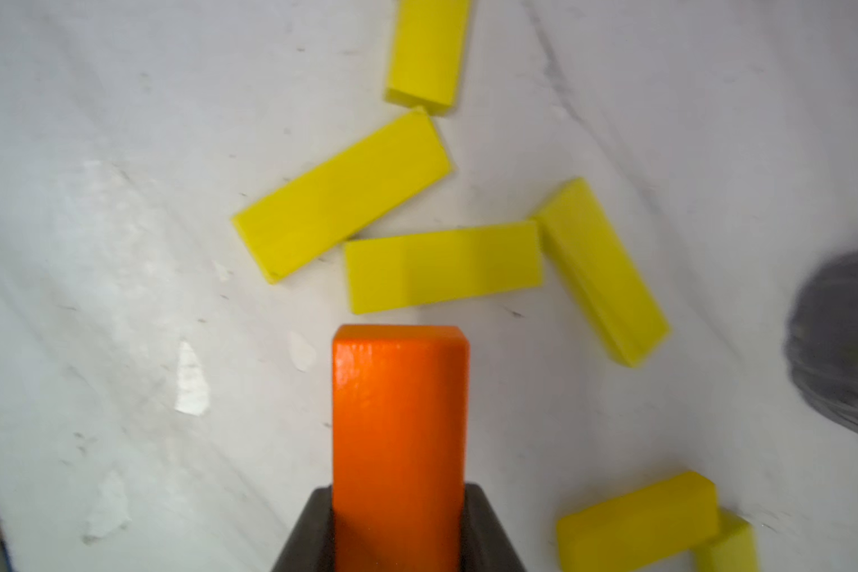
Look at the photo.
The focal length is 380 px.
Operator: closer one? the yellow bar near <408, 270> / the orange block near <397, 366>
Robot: The orange block
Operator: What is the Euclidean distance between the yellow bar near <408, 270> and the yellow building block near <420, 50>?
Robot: ~8.5 centimeters
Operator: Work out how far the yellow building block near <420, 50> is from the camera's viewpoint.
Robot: ~15.7 centimeters
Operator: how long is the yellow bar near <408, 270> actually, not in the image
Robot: ~8.9 centimeters
